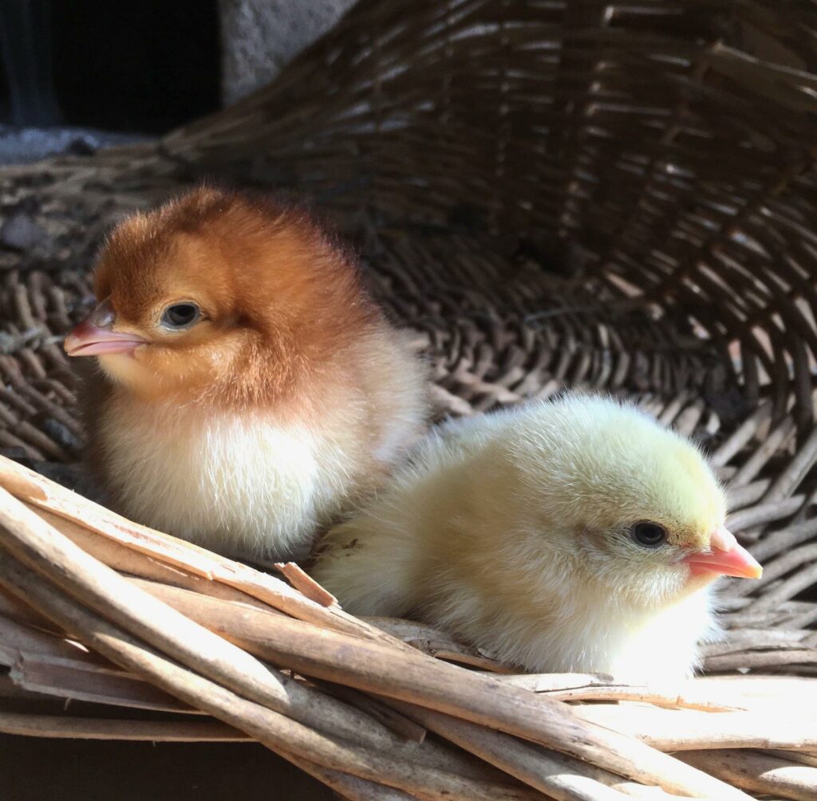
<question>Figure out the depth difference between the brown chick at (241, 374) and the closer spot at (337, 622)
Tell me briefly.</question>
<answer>Close to 30 millimeters.</answer>
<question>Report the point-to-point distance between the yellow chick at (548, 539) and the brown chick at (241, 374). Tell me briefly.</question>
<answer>Roughly 61 millimeters in a straight line.</answer>
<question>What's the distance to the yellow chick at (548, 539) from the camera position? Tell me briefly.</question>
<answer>Estimated at 227 millimeters.</answer>
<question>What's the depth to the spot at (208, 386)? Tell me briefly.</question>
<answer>Around 228 millimeters.</answer>
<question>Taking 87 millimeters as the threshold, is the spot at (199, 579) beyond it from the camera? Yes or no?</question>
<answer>yes</answer>
